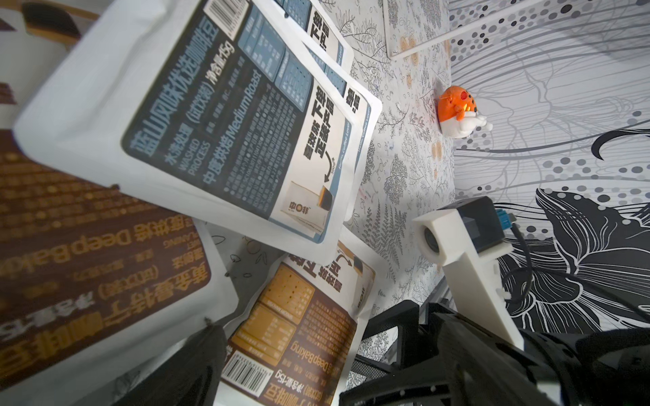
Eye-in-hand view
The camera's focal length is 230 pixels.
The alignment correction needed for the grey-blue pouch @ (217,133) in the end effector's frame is 4.1 centimetres to the left and 7.2 centimetres up.
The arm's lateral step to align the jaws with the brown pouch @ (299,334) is 1.6 centimetres to the left.
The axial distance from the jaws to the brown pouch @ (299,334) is 1.6 centimetres.
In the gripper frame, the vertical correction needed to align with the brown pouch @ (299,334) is 2.3 centimetres down.
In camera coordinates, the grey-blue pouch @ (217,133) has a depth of 8.4 centimetres.
